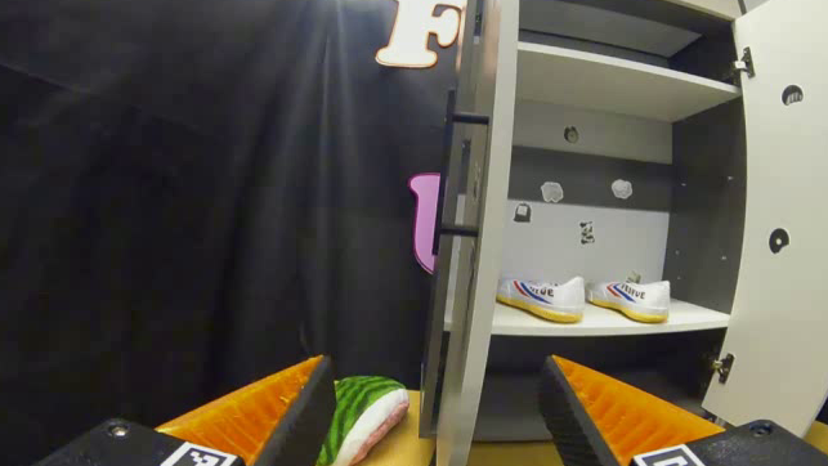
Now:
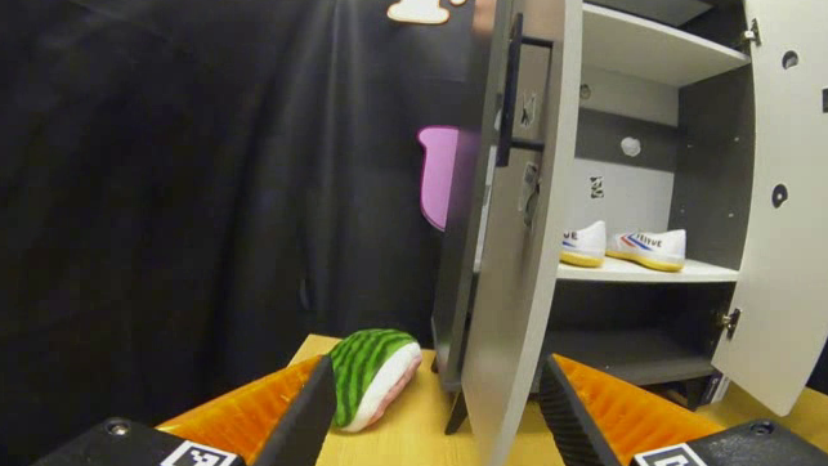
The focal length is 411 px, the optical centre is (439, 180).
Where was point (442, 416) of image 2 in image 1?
[423, 458]
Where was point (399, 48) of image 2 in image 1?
[390, 93]
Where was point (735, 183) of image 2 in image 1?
[728, 225]
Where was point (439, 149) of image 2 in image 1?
[429, 197]
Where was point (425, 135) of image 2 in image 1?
[416, 183]
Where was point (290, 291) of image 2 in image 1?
[288, 336]
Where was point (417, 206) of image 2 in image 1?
[411, 252]
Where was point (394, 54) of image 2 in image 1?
[385, 100]
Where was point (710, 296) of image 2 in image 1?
[700, 341]
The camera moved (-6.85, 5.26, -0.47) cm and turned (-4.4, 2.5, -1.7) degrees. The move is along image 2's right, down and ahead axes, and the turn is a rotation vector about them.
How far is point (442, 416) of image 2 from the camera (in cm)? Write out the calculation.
Same point in image 1: (423, 458)
Lens distortion: too large to triangulate
Depth ≈ 61.2 cm
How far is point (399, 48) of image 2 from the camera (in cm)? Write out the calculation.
Same point in image 1: (390, 93)
Lens distortion: too large to triangulate
Depth ≈ 108.8 cm
